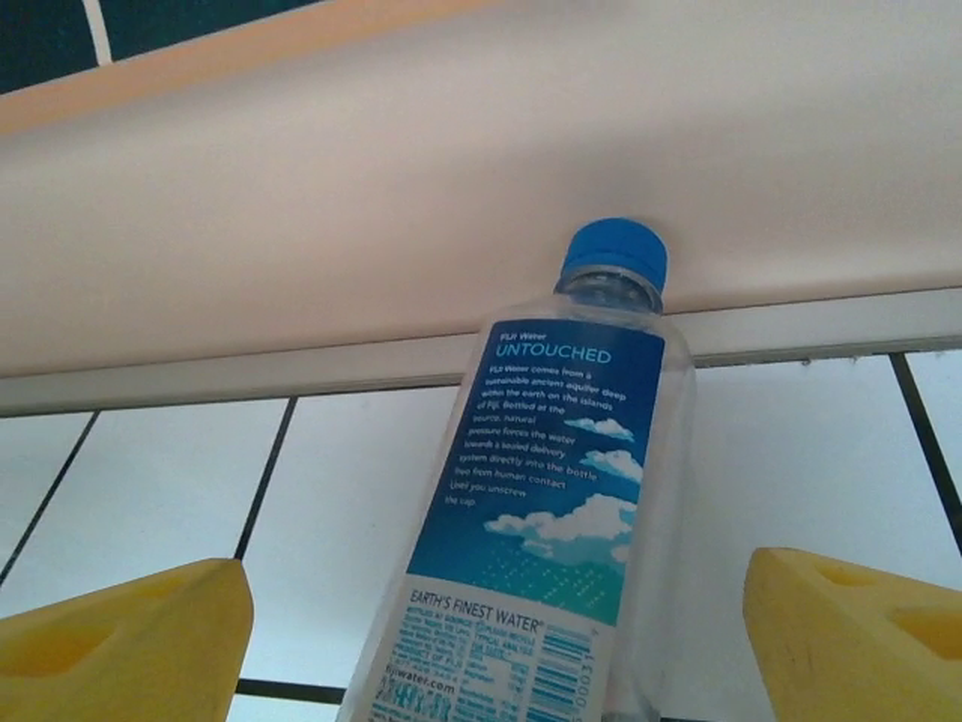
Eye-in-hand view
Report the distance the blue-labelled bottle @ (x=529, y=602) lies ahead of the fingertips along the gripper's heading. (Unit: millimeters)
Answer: 5 millimeters.
